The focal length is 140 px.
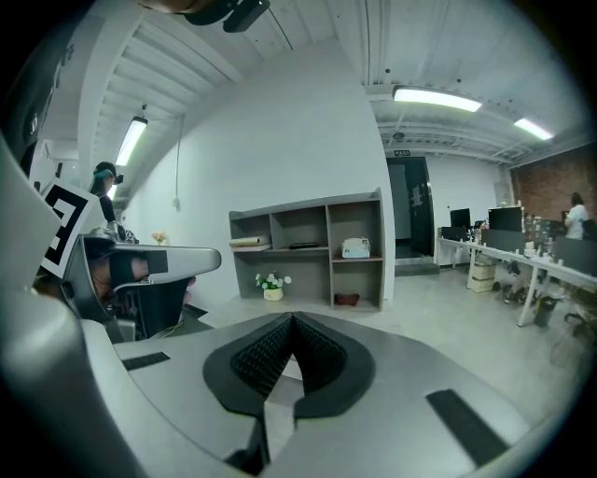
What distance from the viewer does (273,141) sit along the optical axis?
794mm

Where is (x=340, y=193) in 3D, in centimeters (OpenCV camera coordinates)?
(23.1, -26.7, 71.2)

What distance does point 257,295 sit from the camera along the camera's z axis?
937 mm

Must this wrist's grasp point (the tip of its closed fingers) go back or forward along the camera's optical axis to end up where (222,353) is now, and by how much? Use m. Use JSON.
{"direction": "back", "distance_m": 0.054}

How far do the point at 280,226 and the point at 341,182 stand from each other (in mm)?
428

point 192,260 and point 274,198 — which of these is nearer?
point 192,260

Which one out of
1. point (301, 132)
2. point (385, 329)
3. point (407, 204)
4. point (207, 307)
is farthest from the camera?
point (407, 204)

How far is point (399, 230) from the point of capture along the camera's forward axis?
3.18 meters

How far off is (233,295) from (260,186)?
87.6 centimetres

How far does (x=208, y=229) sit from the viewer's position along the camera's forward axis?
108.2 centimetres

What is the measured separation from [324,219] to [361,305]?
510 millimetres

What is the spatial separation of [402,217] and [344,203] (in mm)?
3563

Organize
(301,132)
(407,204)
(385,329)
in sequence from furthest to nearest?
(407,204) → (301,132) → (385,329)

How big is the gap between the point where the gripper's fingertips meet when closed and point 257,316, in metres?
0.71

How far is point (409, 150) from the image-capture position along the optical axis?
1.93 metres

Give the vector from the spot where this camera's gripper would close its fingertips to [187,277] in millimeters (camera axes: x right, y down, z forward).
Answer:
(-95, -22, 2)

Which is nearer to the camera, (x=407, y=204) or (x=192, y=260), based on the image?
(x=192, y=260)

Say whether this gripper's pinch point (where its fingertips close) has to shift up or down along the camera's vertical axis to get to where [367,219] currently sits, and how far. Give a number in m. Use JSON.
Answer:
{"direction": "up", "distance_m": 0.177}

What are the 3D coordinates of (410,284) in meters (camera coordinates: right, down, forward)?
(2.041, 0.734, 2.089)

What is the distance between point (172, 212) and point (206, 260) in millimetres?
1842

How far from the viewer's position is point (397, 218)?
10.392ft

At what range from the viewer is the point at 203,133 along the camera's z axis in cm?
100.8

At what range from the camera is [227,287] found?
1083 millimetres

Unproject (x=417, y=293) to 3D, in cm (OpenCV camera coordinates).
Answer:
(188.1, 78.6, 175.2)

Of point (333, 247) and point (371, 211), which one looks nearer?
point (371, 211)

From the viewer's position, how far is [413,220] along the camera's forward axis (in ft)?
9.66

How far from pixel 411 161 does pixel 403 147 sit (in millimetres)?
868
